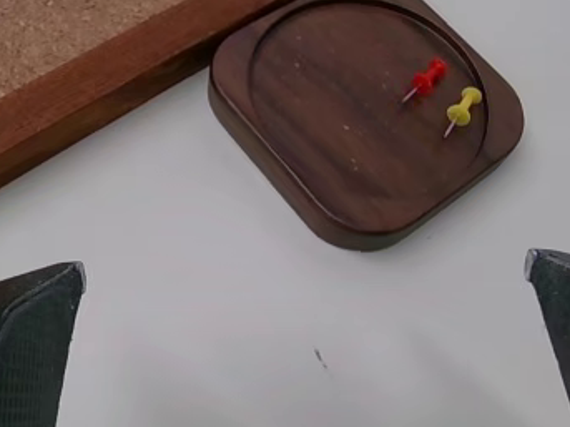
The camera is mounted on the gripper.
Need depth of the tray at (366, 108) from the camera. That's 21.4 cm.
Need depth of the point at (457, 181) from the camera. That's 20.8 cm.
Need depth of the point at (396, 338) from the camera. That's 19.4 cm.
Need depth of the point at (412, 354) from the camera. That's 19.2 cm.
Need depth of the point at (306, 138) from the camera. That's 20.4 cm.
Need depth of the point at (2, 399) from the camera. That's 7.0 cm.
